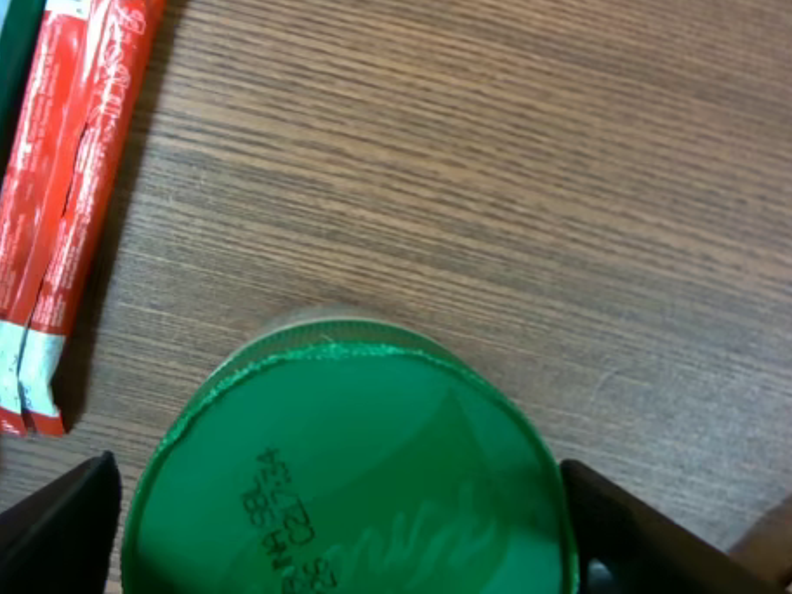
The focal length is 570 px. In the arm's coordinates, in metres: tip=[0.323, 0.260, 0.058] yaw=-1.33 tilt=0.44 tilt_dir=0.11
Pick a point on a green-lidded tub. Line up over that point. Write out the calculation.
Green-lidded tub: at (353, 475)
Going straight down, the gripper lands at: (333, 487)
Gap right in the image ≈ 0.002 m
Gap up in the image ≈ 0.008 m
Image right, in the arm's axes = (cos(yaw), sin(yaw)) = (cos(-1.33), sin(-1.33)) = (0.238, -0.971)
Image up, in the arm's axes = (-sin(yaw), cos(yaw)) = (0.971, 0.238)
Move = gap right * image right + gap up * image up = 0.002 * (0.238, -0.971) + 0.008 * (0.971, 0.238) = (0.008, 0.000) m
New position = tip + move = (0.323, 0.260) + (0.008, 0.000) = (0.331, 0.260) m
Distance to move = sqrt(0.008^2 + 0.000^2) = 0.008 m
Already lined up (within 0.02 m)? 0.008 < 0.02, so yes
